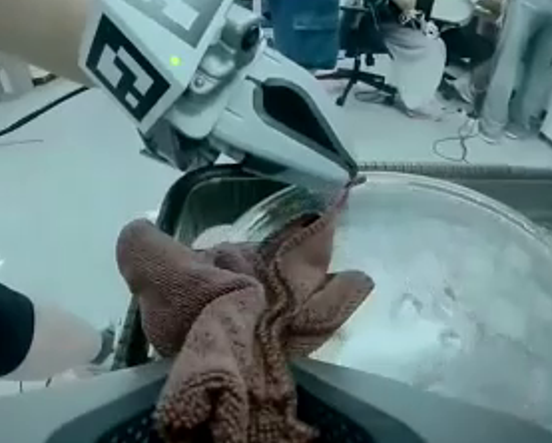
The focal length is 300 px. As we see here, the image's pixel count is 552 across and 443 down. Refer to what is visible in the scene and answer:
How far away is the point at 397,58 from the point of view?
1743mm

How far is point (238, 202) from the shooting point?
0.239 meters

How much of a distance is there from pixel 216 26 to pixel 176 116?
59 millimetres

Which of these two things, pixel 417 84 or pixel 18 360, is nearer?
pixel 18 360

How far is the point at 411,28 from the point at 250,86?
6.468 feet

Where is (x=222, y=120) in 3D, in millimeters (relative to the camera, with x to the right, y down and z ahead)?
(-34, -65, 184)

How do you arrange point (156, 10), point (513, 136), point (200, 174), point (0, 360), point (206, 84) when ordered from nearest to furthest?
point (156, 10) < point (206, 84) < point (200, 174) < point (0, 360) < point (513, 136)

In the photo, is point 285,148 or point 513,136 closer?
point 285,148

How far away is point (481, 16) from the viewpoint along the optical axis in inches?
70.46

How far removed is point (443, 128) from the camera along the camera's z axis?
1851mm

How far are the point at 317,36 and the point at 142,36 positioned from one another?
1.265m

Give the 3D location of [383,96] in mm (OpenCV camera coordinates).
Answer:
(855, -966, 2191)

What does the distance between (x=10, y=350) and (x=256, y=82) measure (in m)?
0.501

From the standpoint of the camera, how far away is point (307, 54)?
3.974ft

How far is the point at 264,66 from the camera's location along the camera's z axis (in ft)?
0.666

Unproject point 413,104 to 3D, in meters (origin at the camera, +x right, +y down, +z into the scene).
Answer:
(0.983, -0.812, 1.954)

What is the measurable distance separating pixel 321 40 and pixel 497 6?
5.543 ft

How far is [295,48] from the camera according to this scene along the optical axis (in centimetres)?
120.5

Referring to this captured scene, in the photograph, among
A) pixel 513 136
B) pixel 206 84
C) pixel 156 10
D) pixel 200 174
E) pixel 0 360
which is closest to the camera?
pixel 156 10

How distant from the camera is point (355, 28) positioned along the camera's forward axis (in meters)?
1.718

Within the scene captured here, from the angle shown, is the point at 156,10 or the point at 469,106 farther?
the point at 469,106

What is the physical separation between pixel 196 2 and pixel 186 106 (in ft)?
0.206

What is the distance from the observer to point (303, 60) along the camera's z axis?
123.3 cm
